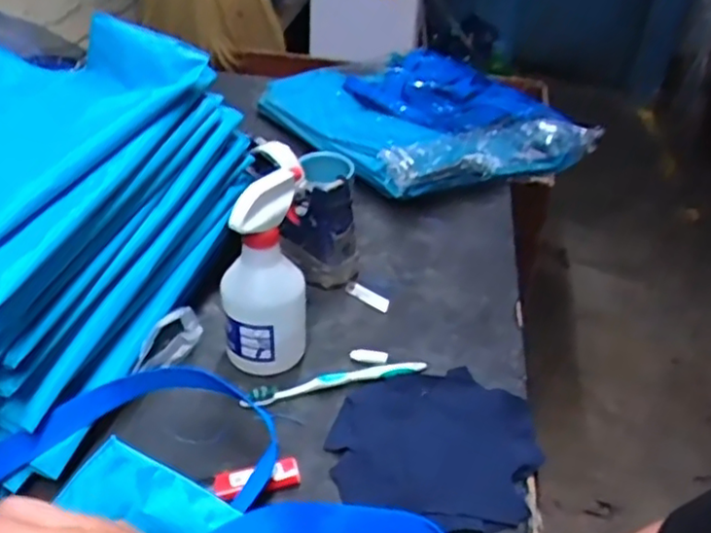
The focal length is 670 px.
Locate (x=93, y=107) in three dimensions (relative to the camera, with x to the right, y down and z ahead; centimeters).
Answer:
(-23.6, -14.3, 60.3)

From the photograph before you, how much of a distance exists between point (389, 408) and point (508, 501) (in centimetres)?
13.7

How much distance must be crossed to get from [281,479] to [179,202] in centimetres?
30.2

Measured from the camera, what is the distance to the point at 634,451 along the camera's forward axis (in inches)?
65.20

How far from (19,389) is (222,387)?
155 mm

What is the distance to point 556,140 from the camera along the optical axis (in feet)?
3.406

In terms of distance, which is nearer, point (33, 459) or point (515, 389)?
point (33, 459)

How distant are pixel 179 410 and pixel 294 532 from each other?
0.185m

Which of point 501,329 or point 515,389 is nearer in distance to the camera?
point 515,389

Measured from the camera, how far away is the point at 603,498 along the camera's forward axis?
153.8cm

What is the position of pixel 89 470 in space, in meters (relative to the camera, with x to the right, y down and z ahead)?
(-0.171, 0.131, 0.431)

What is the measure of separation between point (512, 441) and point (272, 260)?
26.2cm

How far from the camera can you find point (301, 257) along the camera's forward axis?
0.766 meters

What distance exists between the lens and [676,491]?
1571 mm

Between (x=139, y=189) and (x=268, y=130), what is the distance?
1.827ft

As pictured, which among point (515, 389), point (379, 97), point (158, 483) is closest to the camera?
point (158, 483)

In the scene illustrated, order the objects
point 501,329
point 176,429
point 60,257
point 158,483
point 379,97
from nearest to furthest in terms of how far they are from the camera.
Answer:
point 158,483, point 60,257, point 176,429, point 501,329, point 379,97

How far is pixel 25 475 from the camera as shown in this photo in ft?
1.713

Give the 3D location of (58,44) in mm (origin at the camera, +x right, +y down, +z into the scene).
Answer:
(-550, -412, 1241)

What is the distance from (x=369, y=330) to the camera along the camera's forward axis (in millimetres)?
702

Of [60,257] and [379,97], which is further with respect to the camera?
[379,97]

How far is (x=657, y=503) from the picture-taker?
1525 mm

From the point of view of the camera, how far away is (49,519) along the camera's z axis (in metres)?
0.328
